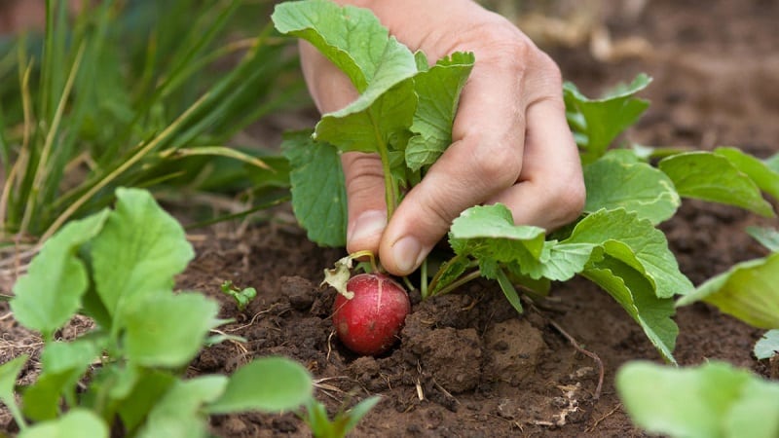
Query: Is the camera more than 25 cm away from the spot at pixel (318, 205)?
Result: yes
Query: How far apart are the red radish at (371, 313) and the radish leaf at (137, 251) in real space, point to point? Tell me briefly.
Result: Straight line: 10 cm.
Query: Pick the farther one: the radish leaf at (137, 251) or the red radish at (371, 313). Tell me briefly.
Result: The red radish is deeper.
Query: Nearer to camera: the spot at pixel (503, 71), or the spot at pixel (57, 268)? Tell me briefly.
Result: It looks like the spot at pixel (57, 268) is nearer.
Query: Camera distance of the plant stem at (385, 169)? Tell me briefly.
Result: The camera is 49 cm from the plant stem at (385, 169).
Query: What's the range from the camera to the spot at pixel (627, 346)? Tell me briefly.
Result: About 54 cm from the camera.
